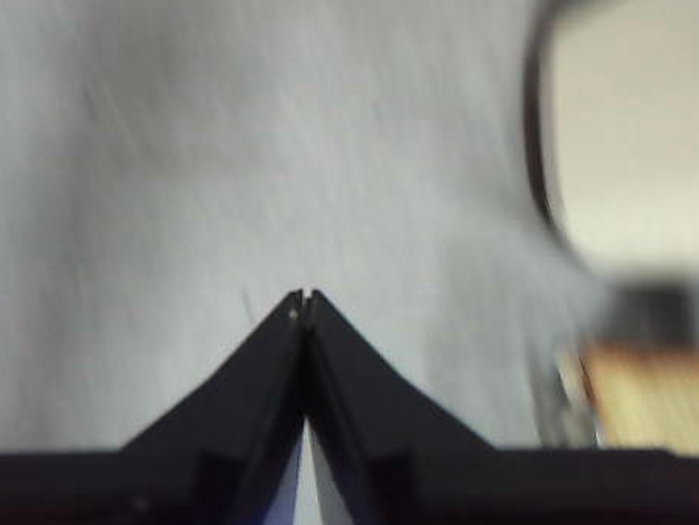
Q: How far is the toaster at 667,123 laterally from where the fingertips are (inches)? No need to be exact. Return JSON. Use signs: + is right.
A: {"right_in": 6}
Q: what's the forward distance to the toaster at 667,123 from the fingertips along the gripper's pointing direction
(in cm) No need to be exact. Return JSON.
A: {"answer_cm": 18}
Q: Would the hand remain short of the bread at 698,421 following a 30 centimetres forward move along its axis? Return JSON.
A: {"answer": false}
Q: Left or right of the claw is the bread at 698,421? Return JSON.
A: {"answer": "right"}
